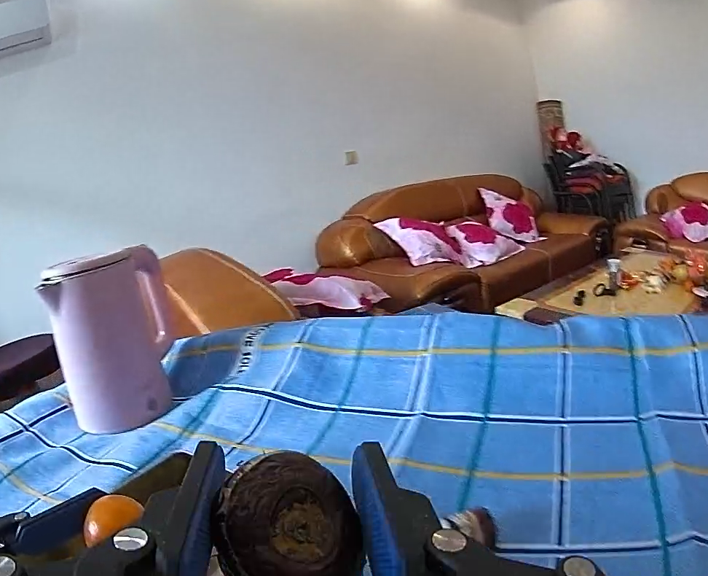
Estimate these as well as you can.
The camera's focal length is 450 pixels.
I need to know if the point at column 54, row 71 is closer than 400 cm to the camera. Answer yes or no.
yes

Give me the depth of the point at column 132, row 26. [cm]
202.9 cm

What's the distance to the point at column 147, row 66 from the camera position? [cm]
211.5 cm

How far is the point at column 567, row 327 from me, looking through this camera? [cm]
44.4 cm

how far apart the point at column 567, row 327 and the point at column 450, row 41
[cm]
368.1 cm

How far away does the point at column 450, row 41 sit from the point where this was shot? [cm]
336.2 cm

